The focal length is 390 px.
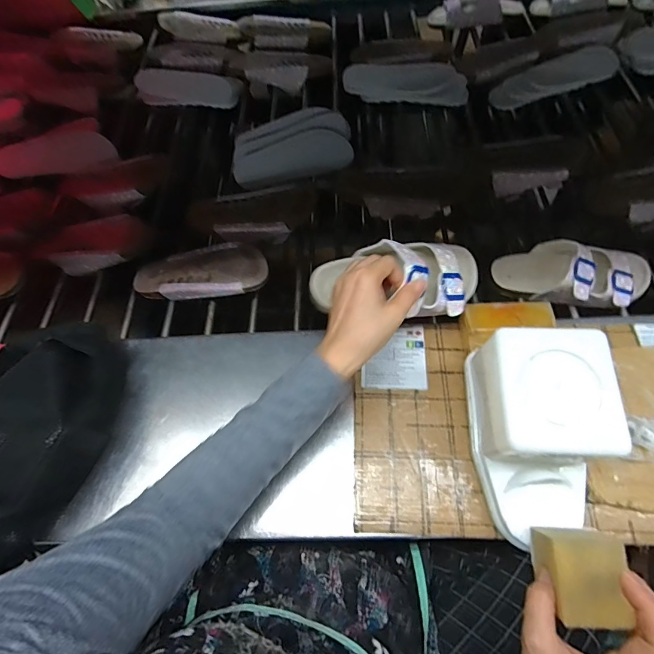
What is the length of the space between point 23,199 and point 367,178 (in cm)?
60.3

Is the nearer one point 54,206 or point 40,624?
point 40,624

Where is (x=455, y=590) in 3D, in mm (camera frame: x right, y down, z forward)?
(148, 303, 447)

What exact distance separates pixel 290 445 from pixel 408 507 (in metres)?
0.141

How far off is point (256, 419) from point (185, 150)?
0.645 meters

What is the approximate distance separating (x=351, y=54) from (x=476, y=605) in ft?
3.306

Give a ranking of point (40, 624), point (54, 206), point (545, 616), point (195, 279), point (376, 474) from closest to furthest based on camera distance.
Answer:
point (40, 624), point (545, 616), point (376, 474), point (195, 279), point (54, 206)

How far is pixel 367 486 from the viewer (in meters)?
0.401

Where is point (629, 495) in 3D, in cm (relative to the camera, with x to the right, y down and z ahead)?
(29.2, 16.2, 37.5)

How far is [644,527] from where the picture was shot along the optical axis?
37.0cm

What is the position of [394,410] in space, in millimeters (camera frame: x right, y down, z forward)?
(76, 94, 436)

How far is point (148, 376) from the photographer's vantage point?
484 millimetres

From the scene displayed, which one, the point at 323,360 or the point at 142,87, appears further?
the point at 142,87

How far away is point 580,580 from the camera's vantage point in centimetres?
28.5

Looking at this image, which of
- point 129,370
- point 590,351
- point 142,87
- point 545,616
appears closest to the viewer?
point 545,616

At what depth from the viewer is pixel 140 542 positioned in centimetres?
27.4

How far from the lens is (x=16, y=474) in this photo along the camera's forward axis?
0.358 meters

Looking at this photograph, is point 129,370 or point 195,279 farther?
point 195,279

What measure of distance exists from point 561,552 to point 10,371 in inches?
21.85

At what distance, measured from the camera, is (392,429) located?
1.397 ft

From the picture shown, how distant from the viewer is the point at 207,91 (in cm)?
82.1

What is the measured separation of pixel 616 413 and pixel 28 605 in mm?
410

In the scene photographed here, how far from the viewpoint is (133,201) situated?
0.677 meters
